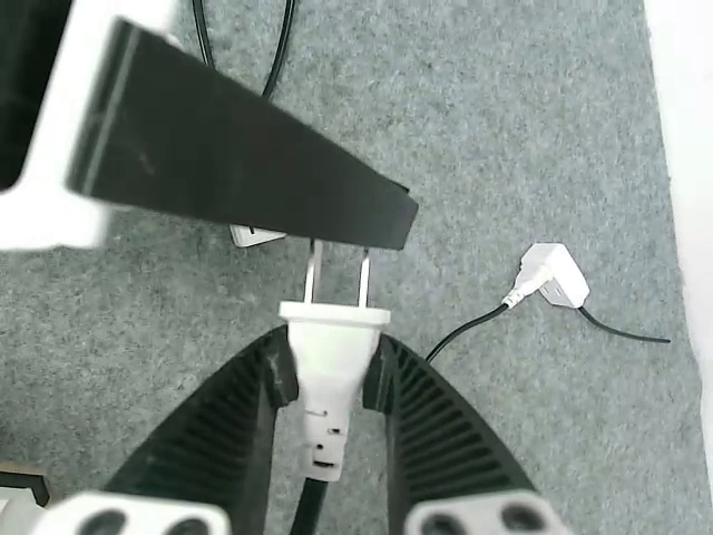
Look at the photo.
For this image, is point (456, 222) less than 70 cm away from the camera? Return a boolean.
True
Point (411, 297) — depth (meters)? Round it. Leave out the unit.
0.34
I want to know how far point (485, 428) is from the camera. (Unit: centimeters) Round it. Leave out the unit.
9
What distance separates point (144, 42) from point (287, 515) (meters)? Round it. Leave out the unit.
0.31
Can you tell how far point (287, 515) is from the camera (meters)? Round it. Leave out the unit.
0.31
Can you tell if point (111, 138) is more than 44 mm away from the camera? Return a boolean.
True
